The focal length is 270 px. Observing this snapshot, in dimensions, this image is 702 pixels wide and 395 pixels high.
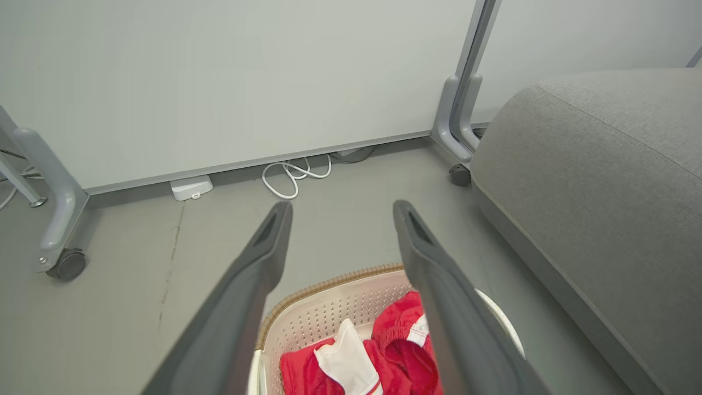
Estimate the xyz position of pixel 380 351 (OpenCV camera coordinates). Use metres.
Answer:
(0.038, 0.215, 0.351)

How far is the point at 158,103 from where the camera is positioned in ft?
1.706

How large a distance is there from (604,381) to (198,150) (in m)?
0.892

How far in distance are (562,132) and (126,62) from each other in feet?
2.416

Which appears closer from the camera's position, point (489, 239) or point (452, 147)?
point (489, 239)

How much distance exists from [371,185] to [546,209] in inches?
15.95

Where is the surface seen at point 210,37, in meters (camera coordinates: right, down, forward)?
(-0.257, -0.280, 0.475)

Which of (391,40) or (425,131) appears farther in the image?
(425,131)

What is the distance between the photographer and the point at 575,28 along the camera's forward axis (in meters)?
0.716

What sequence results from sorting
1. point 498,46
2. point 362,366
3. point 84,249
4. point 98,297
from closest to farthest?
point 362,366, point 98,297, point 84,249, point 498,46

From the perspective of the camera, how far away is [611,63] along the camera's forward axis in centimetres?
85.5

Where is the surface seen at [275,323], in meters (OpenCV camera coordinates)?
(-0.095, 0.166, 0.328)

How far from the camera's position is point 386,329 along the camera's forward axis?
1.202ft

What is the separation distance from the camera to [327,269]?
0.549 m

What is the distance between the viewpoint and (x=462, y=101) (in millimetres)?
775

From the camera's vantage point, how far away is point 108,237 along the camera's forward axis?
1.901 ft

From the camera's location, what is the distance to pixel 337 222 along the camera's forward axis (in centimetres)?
63.8

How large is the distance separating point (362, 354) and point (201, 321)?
0.341m

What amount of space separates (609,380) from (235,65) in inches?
34.11

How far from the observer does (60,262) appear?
0.478 meters

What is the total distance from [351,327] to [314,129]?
1.531ft

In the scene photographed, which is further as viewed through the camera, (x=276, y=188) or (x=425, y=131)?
(x=425, y=131)

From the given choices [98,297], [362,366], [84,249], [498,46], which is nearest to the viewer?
[362,366]
